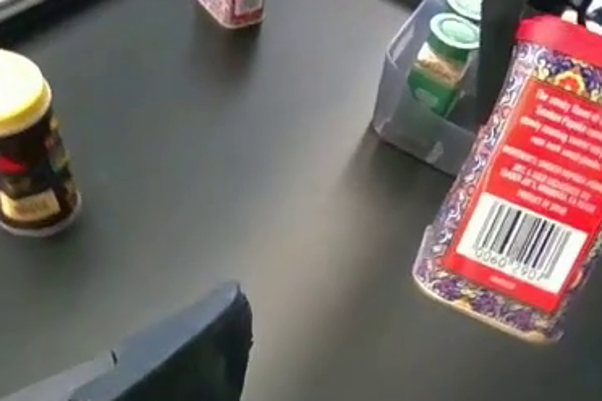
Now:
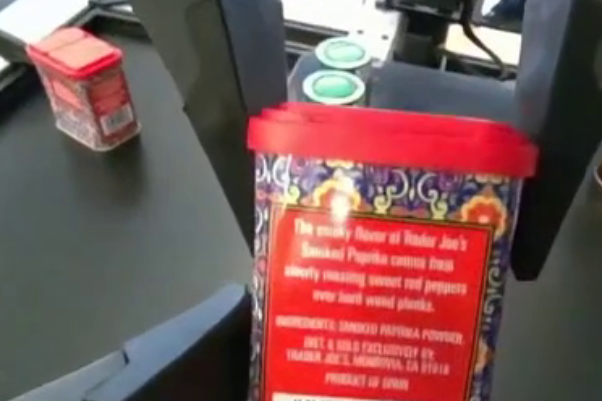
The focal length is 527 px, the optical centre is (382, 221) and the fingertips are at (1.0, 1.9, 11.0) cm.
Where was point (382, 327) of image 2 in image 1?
[564, 171]
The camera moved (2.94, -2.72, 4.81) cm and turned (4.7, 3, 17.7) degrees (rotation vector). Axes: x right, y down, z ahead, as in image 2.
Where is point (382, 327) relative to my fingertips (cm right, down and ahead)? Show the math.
Same point in image 1: (564, 171)
Lens distortion: small
Without the rotation = (564, 171) rotated by (-4.7, -3, -17.7) degrees = (516, 167)
Disparity in y = 167 - 327 = -160 px
Pixels from centre = 167 - 221 = -54 px
Depth = (focal length * move down - pixels from centre * move ahead) / disparity = (527 * (-2.72) - (-54) * 4.81) / (-160) = (-1433.44 - (-259.74)) / (-160) = -1173.7 / (-160) = 7.3 cm
Right of the camera = (x - centre x) * depth / focal length = (382 - 382) * 7.3 / 527 = 0.0 cm
Down from the camera = (y - centre y) * depth / focal length = (327 - 221) * 7.3 / 527 = 1.5 cm
From the fingertips = (right, down, depth) - fingertips = (0.0, 1.5, 7.3) - (1.0, 1.9, 11.0) = (-1.0, -0.4, -3.7) cm
Is that point where the fingertips would close? maybe
